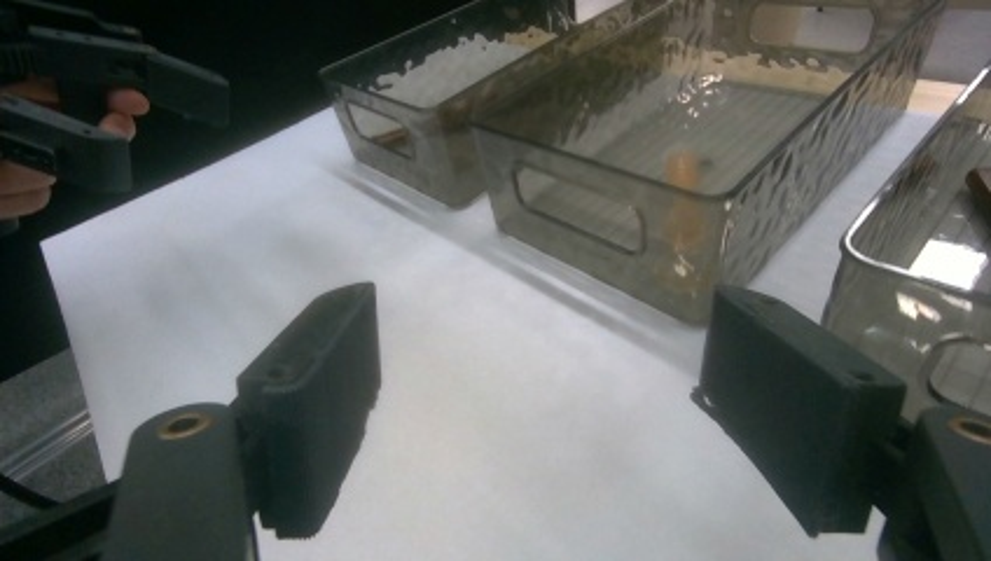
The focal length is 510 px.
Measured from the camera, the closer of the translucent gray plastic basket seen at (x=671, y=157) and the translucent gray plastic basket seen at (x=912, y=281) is the translucent gray plastic basket seen at (x=912, y=281).
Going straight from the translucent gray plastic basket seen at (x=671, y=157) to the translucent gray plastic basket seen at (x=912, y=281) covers one hundred eighty-nine millimetres.
